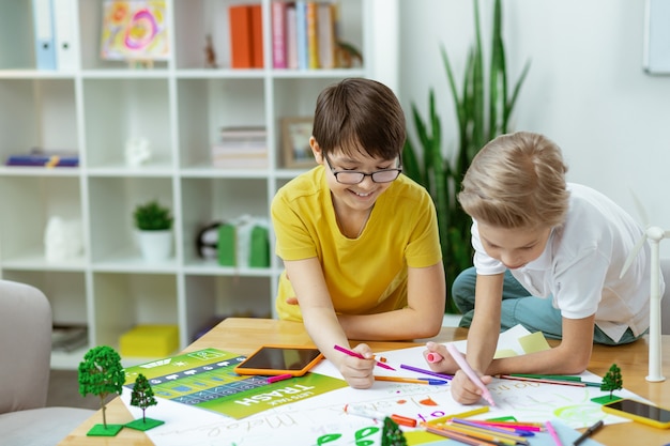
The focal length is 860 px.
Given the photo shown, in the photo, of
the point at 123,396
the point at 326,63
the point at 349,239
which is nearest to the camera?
the point at 123,396

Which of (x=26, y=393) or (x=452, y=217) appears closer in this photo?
(x=26, y=393)

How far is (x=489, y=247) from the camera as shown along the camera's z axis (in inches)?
62.3

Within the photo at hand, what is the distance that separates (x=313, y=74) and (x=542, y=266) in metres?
1.88

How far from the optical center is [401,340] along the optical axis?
1.90 m

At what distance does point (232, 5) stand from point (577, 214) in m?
2.43

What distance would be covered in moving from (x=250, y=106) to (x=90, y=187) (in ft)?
2.57

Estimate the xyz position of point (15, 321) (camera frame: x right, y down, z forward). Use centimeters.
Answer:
(-76, 24, 206)

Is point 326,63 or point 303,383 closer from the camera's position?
point 303,383

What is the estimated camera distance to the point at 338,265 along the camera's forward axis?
2.00 m

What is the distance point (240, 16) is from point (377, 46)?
0.59m

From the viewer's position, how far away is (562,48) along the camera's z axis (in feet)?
11.6

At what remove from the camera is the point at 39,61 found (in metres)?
3.63

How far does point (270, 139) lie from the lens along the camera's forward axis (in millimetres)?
3506

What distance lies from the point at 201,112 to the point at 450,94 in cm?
109

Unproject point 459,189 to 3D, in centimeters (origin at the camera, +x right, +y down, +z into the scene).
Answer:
(51, -14, 354)

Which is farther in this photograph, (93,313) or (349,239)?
(93,313)

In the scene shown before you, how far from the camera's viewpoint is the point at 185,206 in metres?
3.67

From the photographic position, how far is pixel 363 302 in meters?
2.06

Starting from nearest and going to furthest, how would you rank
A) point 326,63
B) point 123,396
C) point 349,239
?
1. point 123,396
2. point 349,239
3. point 326,63

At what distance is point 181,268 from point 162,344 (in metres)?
0.39

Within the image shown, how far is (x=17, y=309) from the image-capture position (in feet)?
6.80

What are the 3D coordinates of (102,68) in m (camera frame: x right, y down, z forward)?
(-1.02, -0.67, 3.77)
